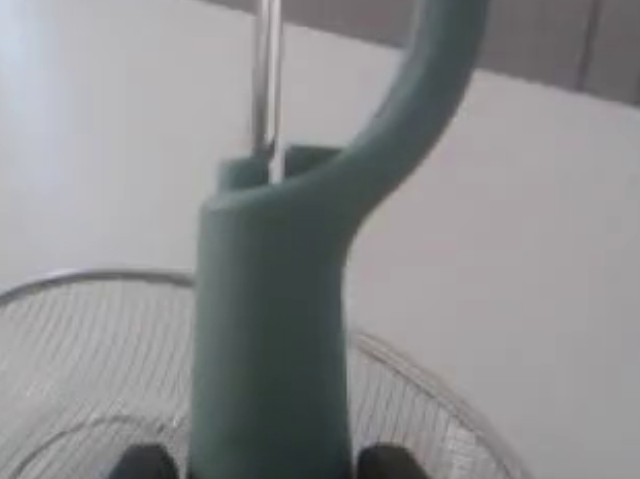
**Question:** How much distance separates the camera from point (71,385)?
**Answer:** It's 50.8 cm away.

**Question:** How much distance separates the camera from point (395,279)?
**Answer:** It's 57.3 cm away.

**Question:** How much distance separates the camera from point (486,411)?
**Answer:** It's 50.9 cm away.

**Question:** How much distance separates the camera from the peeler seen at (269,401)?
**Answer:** It's 10.5 cm away.

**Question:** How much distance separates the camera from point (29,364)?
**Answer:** It's 50.1 cm away.

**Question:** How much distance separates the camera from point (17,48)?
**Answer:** It's 74.7 cm away.

